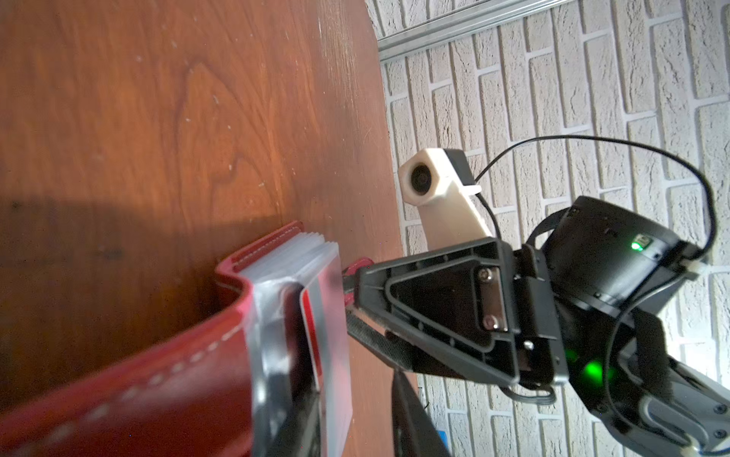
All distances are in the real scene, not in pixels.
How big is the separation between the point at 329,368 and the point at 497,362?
0.076 metres

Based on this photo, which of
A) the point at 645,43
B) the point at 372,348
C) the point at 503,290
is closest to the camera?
the point at 503,290

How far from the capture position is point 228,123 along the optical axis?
3.91 inches

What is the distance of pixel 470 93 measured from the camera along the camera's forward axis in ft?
1.775

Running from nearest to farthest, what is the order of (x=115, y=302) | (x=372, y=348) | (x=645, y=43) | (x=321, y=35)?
(x=115, y=302) < (x=372, y=348) < (x=321, y=35) < (x=645, y=43)

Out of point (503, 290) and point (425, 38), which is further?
point (425, 38)

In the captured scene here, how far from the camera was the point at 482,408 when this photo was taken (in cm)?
58.1

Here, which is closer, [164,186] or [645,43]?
[164,186]

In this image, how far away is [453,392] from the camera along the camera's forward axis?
1.962 feet

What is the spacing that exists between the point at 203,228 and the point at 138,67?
0.143ft

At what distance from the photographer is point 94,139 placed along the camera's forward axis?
0.058m

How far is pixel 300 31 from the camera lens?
173 millimetres

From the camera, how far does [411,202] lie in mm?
190

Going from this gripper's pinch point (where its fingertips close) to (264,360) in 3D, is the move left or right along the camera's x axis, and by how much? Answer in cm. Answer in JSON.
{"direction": "left", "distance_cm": 2.9}

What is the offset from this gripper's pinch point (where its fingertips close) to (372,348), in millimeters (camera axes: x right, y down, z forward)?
(9, 11, 59)

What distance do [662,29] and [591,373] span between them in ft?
2.057

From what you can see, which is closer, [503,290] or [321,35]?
[503,290]

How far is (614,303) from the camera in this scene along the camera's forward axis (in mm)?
160

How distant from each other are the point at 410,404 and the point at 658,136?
0.681 meters

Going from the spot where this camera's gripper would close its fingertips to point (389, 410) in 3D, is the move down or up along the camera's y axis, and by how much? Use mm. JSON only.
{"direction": "down", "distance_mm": 132}

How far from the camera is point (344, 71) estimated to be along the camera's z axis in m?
0.264

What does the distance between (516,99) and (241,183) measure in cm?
60.5

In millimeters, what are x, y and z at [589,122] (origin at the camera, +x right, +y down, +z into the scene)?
(439, -205, 484)

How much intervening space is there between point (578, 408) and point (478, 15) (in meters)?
0.775

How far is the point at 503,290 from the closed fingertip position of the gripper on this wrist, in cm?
8.1

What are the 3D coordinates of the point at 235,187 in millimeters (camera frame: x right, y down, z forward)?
(-48, -18, 99)

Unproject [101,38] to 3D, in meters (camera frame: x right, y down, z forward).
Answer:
(-0.062, -0.045, 0.062)
